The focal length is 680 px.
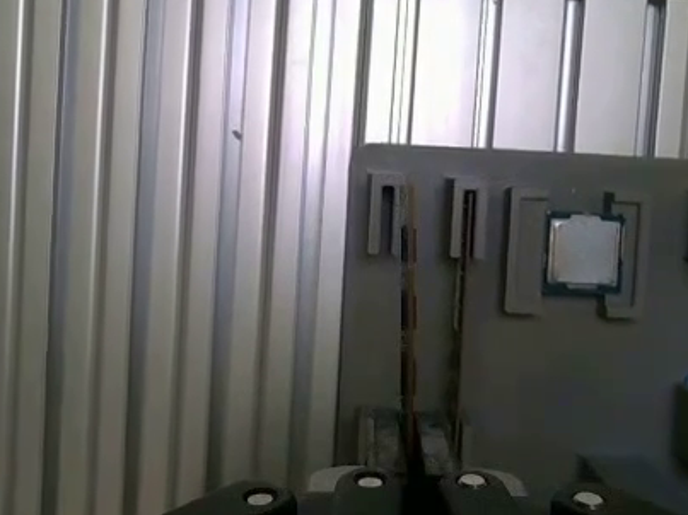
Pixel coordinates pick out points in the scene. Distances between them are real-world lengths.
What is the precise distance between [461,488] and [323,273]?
0.207m

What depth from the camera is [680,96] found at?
0.313 m

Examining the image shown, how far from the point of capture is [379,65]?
31.3 cm

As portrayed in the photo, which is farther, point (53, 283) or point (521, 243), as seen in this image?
point (53, 283)

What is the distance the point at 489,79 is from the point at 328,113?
77mm

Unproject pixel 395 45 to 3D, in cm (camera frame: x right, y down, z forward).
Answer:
(2.4, -10.0, 31.2)

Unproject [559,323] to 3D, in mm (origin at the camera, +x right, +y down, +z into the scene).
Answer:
(101, 31, 317)

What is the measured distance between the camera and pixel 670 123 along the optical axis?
0.314 m

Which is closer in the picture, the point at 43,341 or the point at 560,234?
the point at 560,234

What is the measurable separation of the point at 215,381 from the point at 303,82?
0.486ft

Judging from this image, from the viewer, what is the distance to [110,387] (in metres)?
0.328

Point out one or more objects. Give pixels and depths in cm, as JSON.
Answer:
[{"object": "grey tray", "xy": [542, 387], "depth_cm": 32.0}, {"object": "processor", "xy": [584, 253], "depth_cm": 30.2}]

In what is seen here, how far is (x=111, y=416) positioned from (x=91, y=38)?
0.181m

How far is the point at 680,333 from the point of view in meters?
0.317

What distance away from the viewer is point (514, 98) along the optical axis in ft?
1.027

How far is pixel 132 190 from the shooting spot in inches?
12.55

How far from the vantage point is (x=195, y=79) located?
314mm
